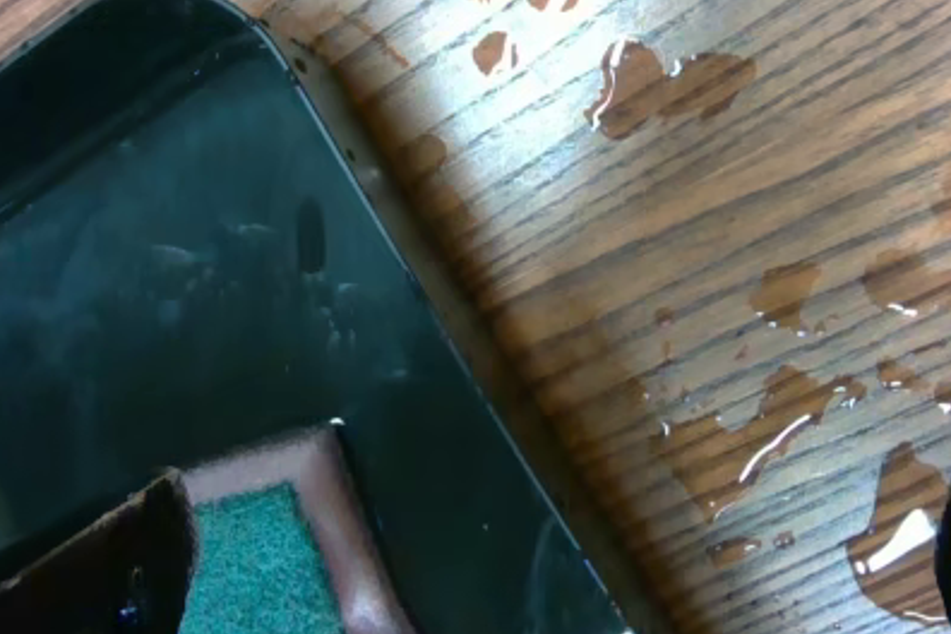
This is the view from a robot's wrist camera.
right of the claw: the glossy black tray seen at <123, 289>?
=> no
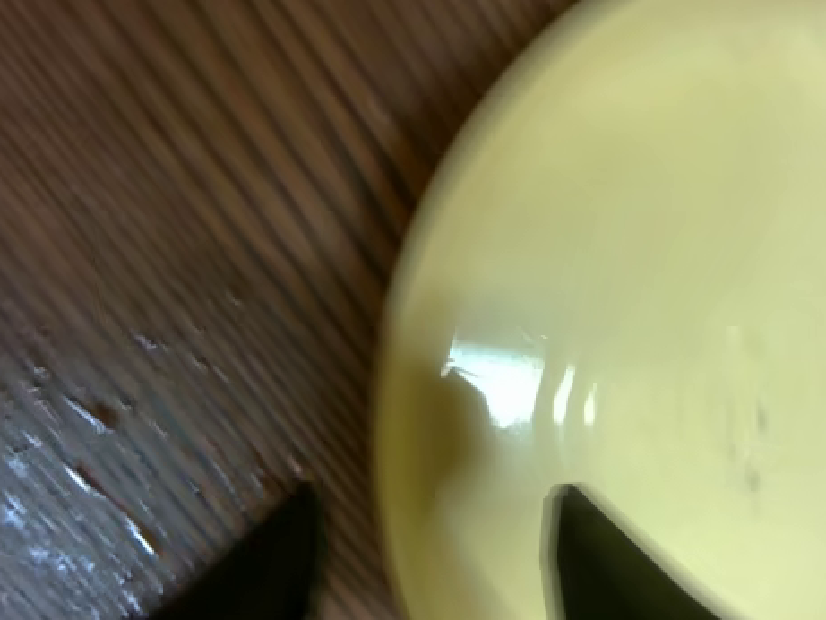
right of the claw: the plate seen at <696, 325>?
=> yes
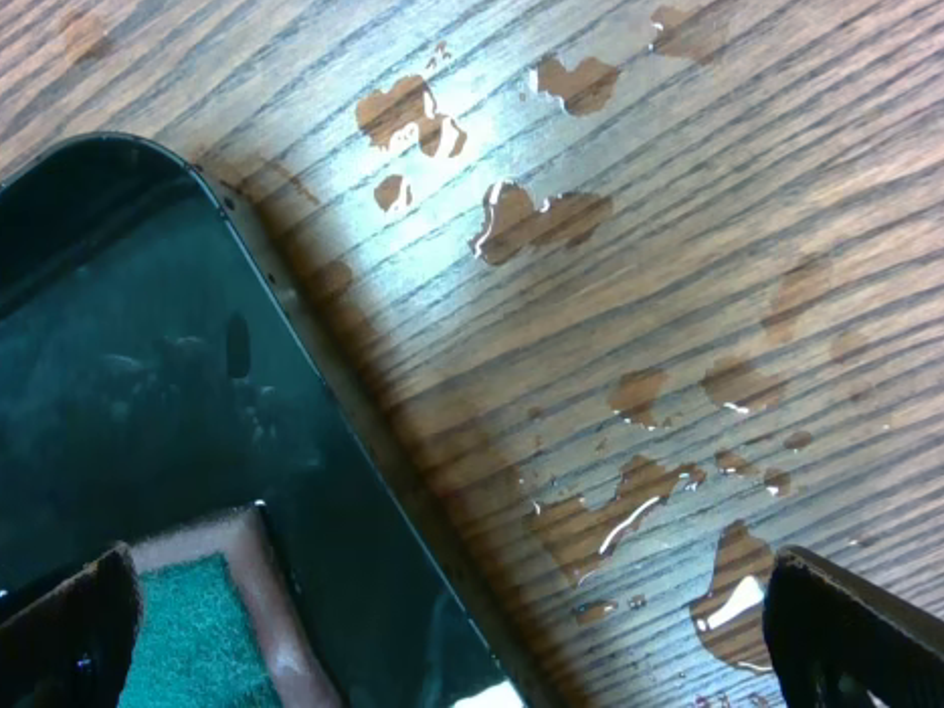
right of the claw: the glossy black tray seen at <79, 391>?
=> no
